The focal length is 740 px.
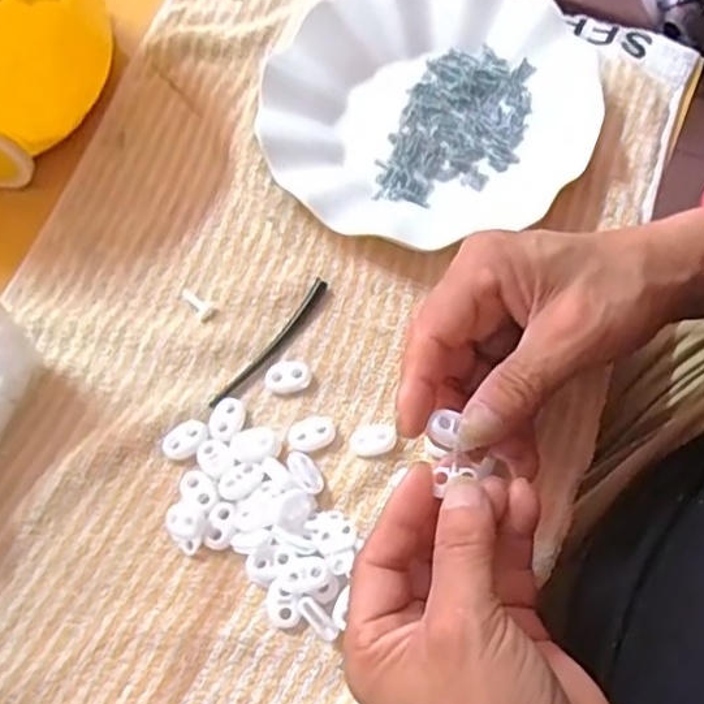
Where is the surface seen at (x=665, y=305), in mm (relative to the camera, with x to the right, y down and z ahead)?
(126, -19, 289)

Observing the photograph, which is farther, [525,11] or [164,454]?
[525,11]

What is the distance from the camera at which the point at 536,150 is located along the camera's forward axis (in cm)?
41.8

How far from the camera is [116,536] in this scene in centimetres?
36.3

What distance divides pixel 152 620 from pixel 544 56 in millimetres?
367

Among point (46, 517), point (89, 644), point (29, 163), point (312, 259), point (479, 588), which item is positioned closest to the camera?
point (479, 588)

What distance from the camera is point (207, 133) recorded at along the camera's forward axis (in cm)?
47.4

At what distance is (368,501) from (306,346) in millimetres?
90

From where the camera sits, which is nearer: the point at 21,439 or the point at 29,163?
the point at 21,439

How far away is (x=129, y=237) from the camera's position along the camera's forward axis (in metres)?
0.44

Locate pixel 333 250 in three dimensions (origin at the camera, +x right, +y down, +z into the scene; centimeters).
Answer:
(-0.8, -5.2, 41.9)

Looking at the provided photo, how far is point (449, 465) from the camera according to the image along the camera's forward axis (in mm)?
287

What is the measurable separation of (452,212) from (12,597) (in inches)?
11.27

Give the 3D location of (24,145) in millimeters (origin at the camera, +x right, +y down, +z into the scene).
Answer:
(-174, -108, 458)

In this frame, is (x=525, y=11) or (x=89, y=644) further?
(x=525, y=11)

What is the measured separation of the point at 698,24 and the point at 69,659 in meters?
1.15

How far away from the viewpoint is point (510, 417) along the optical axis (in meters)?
0.29

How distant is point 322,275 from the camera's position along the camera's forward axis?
1.356 feet

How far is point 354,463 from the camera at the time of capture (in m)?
0.36

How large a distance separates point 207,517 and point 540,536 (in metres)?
0.15

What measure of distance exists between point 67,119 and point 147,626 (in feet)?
0.93

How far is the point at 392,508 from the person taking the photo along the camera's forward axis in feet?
0.91

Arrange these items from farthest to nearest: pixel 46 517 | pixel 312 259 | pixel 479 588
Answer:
1. pixel 312 259
2. pixel 46 517
3. pixel 479 588
